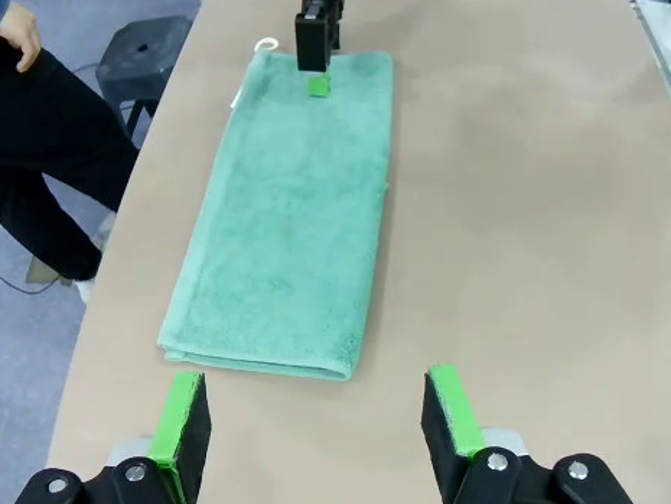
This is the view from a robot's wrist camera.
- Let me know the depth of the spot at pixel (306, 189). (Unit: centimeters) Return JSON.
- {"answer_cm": 48.1}
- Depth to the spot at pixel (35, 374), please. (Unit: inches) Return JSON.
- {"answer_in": 53.3}
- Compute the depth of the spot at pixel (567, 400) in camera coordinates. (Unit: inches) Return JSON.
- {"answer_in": 14.6}
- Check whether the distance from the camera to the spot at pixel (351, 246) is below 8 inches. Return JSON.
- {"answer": false}
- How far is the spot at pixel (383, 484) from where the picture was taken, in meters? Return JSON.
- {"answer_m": 0.356}
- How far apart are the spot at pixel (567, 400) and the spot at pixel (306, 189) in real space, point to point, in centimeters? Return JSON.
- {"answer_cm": 29.2}
